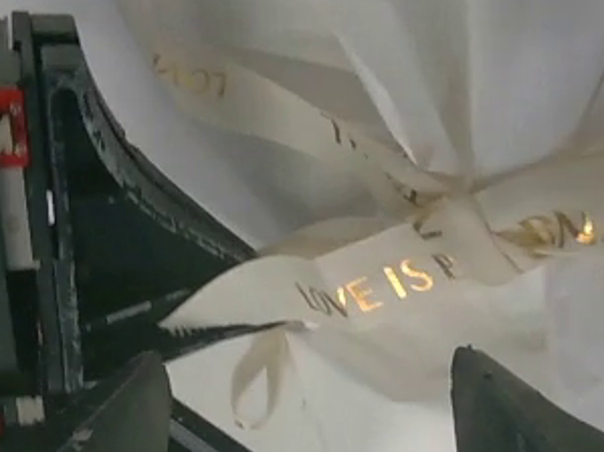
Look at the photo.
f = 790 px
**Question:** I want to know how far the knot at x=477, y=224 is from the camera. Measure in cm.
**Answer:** 20.9 cm

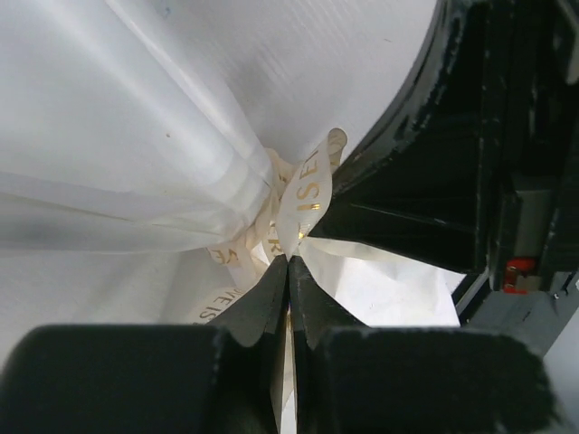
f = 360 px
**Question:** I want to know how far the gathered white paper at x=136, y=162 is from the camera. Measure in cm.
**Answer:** 18.4 cm

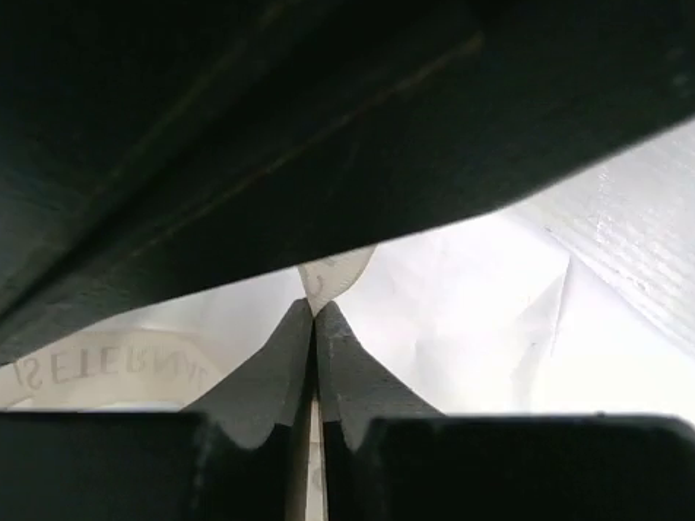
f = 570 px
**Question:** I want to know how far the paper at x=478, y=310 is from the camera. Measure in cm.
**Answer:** 20.8 cm

